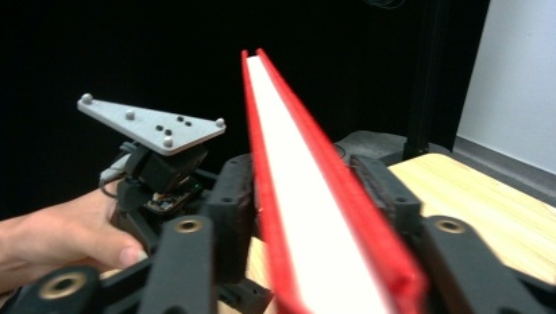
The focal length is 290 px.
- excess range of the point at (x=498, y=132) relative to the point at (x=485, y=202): 103.0 cm.
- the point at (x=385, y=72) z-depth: 150.7 cm.
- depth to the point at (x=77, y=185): 108.0 cm.
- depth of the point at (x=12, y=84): 89.7 cm.
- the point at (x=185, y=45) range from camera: 107.5 cm.
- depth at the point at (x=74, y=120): 99.9 cm.
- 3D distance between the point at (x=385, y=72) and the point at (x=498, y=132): 63.5 cm.
